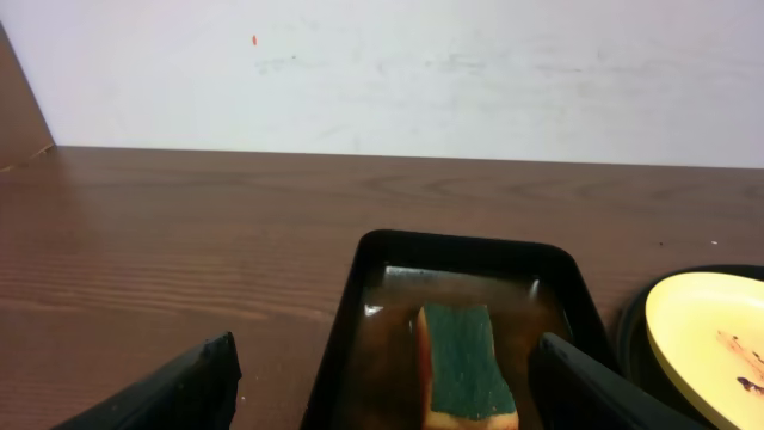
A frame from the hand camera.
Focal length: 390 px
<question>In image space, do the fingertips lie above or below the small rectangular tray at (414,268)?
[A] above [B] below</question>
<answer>B</answer>
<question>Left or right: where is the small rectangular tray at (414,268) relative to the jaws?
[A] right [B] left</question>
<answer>A</answer>
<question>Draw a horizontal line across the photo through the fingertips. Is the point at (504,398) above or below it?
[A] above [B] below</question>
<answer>B</answer>
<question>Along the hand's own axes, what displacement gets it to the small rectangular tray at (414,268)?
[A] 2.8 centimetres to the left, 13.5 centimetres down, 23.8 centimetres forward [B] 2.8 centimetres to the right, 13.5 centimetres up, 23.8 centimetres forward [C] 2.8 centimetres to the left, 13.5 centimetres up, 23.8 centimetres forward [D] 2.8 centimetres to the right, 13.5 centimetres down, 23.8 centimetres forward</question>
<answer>D</answer>
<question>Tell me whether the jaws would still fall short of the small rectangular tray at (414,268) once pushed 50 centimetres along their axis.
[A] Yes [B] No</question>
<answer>B</answer>
